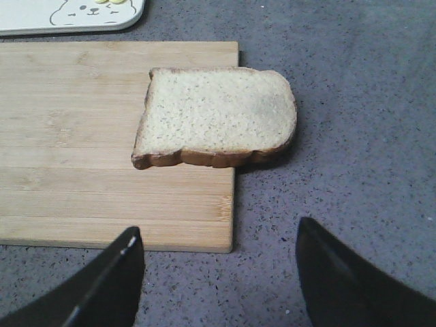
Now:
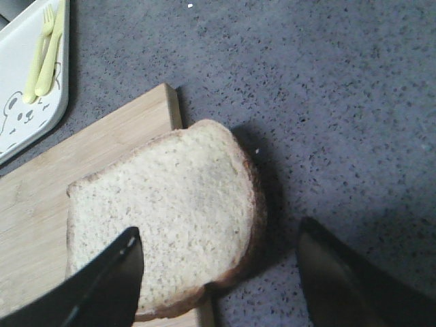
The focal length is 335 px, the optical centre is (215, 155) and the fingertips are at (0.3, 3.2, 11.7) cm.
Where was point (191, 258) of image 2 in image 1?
[247, 136]
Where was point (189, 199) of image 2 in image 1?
[251, 108]
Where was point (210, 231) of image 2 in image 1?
[263, 128]
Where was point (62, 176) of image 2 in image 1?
[132, 63]
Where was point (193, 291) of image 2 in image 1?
[245, 151]
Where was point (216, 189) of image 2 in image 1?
[272, 109]
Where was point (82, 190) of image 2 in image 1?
[164, 75]
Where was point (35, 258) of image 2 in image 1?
[94, 105]
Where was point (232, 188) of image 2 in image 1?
[283, 112]
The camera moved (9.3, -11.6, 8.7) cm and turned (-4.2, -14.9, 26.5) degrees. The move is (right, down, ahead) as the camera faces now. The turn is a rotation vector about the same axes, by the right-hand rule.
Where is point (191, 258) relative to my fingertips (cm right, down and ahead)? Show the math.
In image 1: (247, 136)
Lens distortion: small
Corrected for the turn = (247, 136) rotated by (4.2, 14.9, -26.5) degrees = (318, 76)
Disparity in y = 76 − 258 = -182 px
Pixels from centre = 76 − 155 = -79 px
Depth = (focal length × move down − pixels from centre × move ahead) ÷ disparity = (335 × (-11.6) − (-79) × 8.7) ÷ (-182) = (-3886 − (-687.3)) ÷ (-182) = -3198.7 ÷ (-182) = 17.6 cm
Right of the camera = (x − centre x) × depth ÷ focal length = (191 − 215) × 17.6 ÷ 335 = -1.3 cm
Down from the camera = (y − centre y) × depth ÷ focal length = (258 − 155) × 17.6 ÷ 335 = 5.4 cm
Offset = (right, down, depth) − fingertips = (-1.3, 5.4, 17.6) − (0.3, 3.2, 11.7) = (-1.6, 2.2, 5.9) cm
Between the fingers? no
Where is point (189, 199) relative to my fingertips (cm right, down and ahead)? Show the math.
In image 1: (251, 108)
Lens distortion: small
Corrected for the turn = (251, 108) rotated by (4.2, 14.9, -26.5) degrees = (309, 47)
Disparity in y = 47 − 199 = -152 px
Pixels from centre = 47 − 155 = -108 px
Depth = (focal length × move down − pixels from centre × move ahead) ÷ disparity = (335 × (-11.6) − (-108) × 8.7) ÷ (-152) = (-3886 − (-939.6)) ÷ (-152) = -2946.4 ÷ (-152) = 19.4 cm
Right of the camera = (x − centre x) × depth ÷ focal length = (189 − 215) × 19.4 ÷ 335 = -1.5 cm
Down from the camera = (y − centre y) × depth ÷ focal length = (199 − 155) × 19.4 ÷ 335 = 2.5 cm
Offset = (right, down, depth) − fingertips = (-1.5, 2.5, 19.4) − (0.3, 3.2, 11.7) = (-1.8, -0.7, 7.7) cm
Between the fingers? no
